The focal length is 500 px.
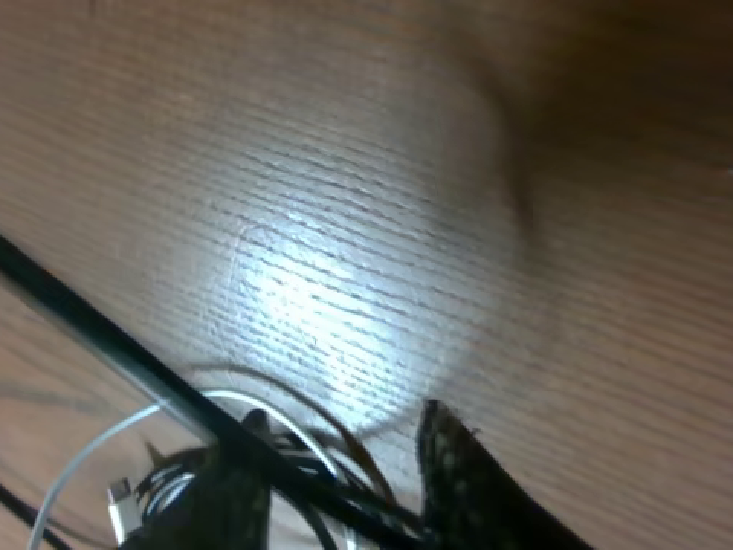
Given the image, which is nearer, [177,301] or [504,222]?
[504,222]

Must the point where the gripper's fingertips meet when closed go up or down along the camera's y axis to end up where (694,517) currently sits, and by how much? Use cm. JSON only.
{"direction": "down", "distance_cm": 3.9}

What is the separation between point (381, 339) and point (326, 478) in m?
0.059

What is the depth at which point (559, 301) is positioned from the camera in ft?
0.465

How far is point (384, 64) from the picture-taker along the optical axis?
130 mm

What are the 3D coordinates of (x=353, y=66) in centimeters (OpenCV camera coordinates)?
(-0.4, -5.6, 13.2)

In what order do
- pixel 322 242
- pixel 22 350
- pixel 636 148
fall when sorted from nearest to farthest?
pixel 636 148 < pixel 322 242 < pixel 22 350

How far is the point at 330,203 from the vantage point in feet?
0.478

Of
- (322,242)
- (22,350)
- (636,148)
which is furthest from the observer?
(22,350)

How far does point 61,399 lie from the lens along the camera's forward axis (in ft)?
0.647

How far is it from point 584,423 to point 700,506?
0.043 meters

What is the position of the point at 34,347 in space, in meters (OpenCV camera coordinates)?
(-0.134, 0.029, 0.191)

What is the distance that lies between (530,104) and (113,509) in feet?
0.736

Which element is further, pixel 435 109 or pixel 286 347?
pixel 286 347

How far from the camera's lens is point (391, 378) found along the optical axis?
16.1cm

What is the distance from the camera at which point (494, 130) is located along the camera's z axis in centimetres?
13.0

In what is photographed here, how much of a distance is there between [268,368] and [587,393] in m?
0.101

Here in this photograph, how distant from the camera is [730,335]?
0.446ft

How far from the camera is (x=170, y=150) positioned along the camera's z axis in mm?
150

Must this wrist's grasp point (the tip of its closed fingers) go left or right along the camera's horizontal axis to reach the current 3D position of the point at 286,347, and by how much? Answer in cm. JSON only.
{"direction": "left", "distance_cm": 2.0}

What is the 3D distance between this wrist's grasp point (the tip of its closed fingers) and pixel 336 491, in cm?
9.1

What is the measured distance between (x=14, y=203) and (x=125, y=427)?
0.096 metres

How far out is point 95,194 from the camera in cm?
16.1

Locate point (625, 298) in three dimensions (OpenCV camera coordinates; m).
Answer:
(0.069, 0.006, 0.138)

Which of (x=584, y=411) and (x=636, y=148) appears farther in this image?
(x=584, y=411)

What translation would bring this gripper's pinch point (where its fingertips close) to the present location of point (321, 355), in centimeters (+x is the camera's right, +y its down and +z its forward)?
(-0.8, -0.8, 6.9)
